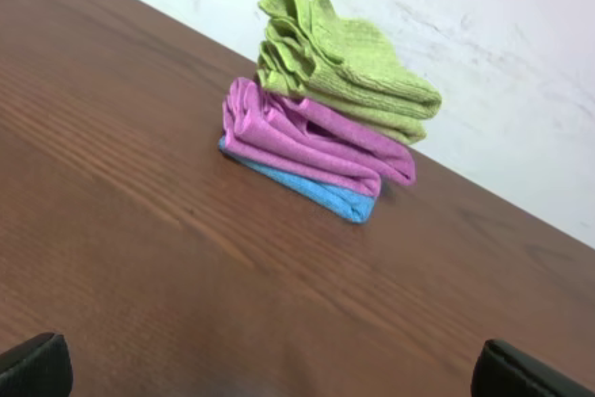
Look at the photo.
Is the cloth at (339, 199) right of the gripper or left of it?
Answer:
Right.
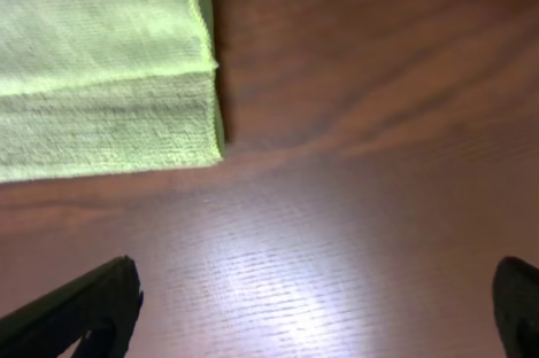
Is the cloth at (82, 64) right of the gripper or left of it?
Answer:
Left.
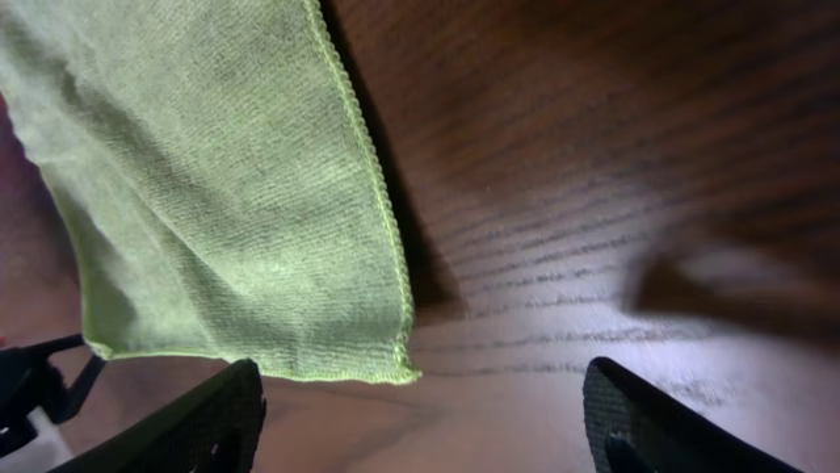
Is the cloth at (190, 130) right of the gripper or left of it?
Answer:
Left.
